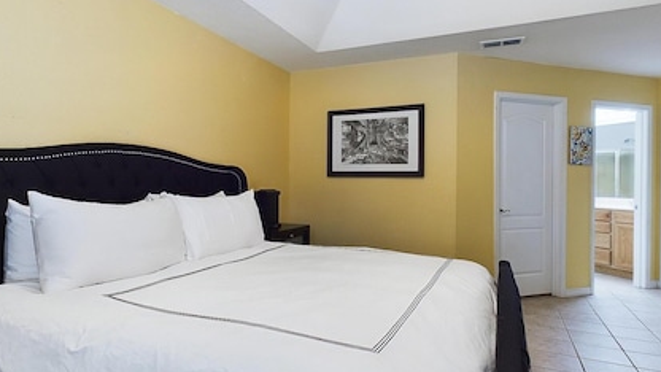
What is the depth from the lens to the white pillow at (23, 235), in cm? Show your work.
Edges: (18, 201), (18, 282)
True span parallel to the image plane: about 35.8 cm
Apparent span = 282 - 201 = 81 px
Focal length: about 430 px
Depth = focal length * true span / apparent span = 430 * 35.8 / 81 = 190.0 cm
